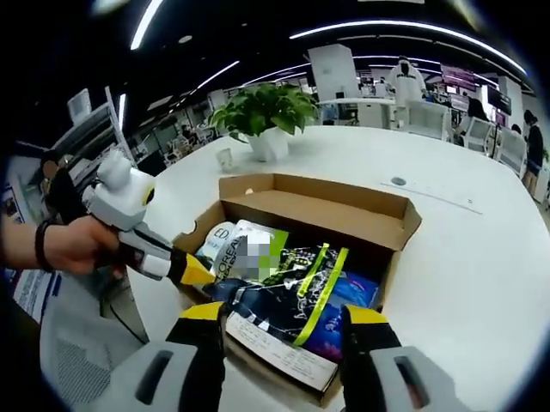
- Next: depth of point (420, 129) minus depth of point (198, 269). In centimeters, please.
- 110.1 centimetres
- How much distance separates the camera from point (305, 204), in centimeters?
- 30.8 centimetres
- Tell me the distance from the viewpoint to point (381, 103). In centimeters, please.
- 211.5 centimetres
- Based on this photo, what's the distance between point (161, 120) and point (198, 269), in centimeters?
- 668.8 centimetres
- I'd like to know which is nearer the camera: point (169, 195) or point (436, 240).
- Point (436, 240)
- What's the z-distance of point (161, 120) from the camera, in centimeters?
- 436.6 centimetres
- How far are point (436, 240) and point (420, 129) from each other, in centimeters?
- 186.8 centimetres
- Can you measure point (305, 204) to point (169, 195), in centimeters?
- 66.4 centimetres
